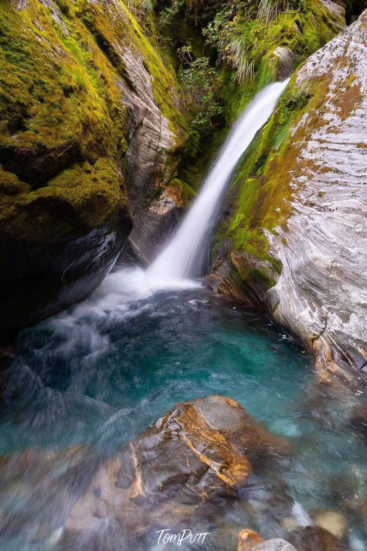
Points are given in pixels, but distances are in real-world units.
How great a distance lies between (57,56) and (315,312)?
16.1ft

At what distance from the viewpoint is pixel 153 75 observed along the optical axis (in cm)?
823

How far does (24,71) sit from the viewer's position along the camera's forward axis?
3.31 m

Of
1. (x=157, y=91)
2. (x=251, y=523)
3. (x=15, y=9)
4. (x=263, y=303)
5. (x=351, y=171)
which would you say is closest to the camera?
(x=251, y=523)

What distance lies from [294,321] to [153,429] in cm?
267

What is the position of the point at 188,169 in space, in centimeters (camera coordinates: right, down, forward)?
(16, -324, 930)

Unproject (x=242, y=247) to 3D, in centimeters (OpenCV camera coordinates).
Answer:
(117, -55, 604)

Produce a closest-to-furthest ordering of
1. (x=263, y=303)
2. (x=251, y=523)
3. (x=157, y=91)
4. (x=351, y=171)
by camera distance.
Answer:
(x=251, y=523) < (x=351, y=171) < (x=263, y=303) < (x=157, y=91)

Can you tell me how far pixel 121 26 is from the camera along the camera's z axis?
23.3 feet

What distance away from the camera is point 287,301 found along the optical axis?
4.81m

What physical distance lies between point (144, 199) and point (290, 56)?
6012mm

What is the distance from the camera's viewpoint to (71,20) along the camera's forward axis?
552 cm

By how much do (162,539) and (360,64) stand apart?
22.7 ft

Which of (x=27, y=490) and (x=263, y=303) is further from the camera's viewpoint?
(x=263, y=303)

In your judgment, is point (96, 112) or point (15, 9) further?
point (96, 112)

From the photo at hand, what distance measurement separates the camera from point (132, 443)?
3033 millimetres

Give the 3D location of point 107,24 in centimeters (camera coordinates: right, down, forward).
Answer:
(-163, -540, 657)

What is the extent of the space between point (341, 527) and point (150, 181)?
7156 millimetres

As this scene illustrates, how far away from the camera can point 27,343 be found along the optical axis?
4.68 m

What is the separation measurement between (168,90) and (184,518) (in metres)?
9.93

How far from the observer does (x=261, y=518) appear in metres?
2.34

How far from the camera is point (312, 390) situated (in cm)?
376

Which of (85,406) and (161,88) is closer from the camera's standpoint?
(85,406)
